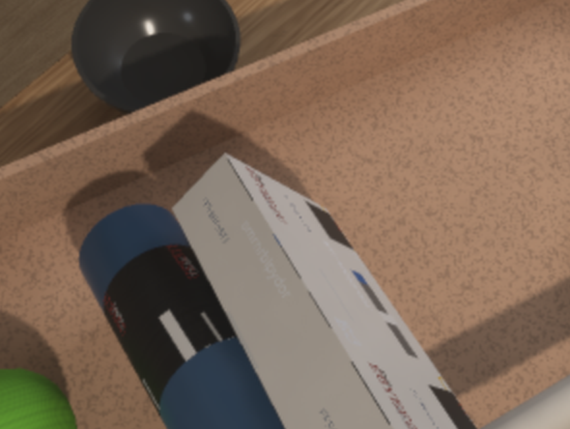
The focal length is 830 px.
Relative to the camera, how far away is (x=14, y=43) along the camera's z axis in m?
1.492

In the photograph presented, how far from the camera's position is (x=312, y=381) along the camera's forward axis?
34.2 cm

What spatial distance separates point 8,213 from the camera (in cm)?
49.8

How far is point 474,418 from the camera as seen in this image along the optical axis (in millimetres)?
489
